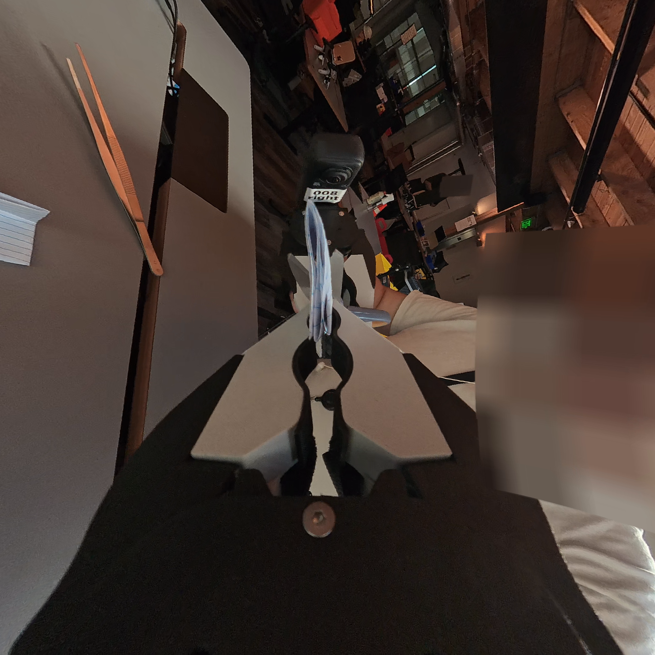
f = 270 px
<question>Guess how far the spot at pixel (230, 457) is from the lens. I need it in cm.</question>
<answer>6.4</answer>
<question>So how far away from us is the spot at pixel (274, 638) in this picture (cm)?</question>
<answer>3.8</answer>
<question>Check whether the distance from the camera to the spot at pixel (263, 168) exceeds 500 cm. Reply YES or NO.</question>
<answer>NO.</answer>
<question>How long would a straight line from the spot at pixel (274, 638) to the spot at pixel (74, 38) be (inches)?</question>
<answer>22.2</answer>
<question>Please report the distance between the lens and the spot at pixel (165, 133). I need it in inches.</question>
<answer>16.5</answer>
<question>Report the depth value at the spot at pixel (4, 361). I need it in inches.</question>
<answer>8.2</answer>
